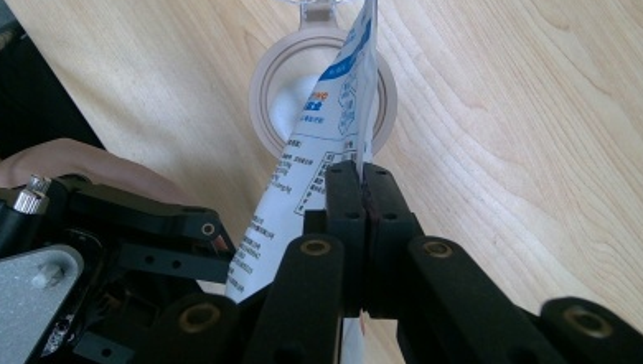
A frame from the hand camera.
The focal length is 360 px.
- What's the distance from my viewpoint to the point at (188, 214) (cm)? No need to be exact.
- Roughly 15 cm.
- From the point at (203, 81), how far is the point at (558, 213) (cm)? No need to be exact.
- Roughly 30 cm.
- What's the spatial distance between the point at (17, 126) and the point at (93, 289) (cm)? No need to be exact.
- Roughly 28 cm.
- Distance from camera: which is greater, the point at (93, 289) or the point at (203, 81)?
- The point at (203, 81).
